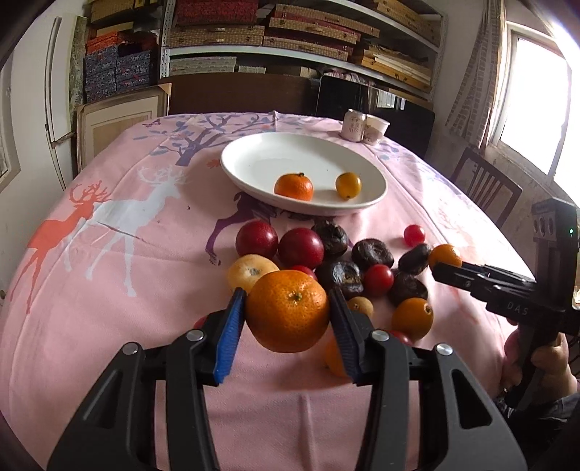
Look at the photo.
Input: How far into the scene is the pink cloth near (x=109, y=282), counting from the camera?
a: 22.3 cm
b: 10.4 cm
c: 15.2 cm
Output: c
Input: How far away from the viewer does the mandarin near (x=287, y=311) sit?
a: 15.8 cm
b: 9.6 cm
c: 26.0 cm
d: 5.8 cm
Output: b
Input: Is the gap between the camera and point (x=220, y=85) smaller than 72 cm?
a: No
b: Yes
Output: a
Input: Is the plate near (x=253, y=159) nearer to the camera than point (x=441, y=322), or the other way round?
a: the plate near (x=253, y=159)
b: point (x=441, y=322)
Output: b
Input: Find the distance between point (x=186, y=195) and the camera.
a: 27.0 cm
b: 41.5 cm
Output: a
Input: Nearer to camera: point (x=393, y=83), or point (x=209, y=199)?
a: point (x=393, y=83)
b: point (x=209, y=199)
Output: b
Input: For this image, determine the depth of point (x=299, y=222).
a: 17.4 cm
b: 39.2 cm
c: 26.1 cm
d: 59.0 cm
Output: c
Input: Determine whether point (x=108, y=247) is located at a distance greater than 14 cm from the camera.
a: Yes
b: No
Output: a
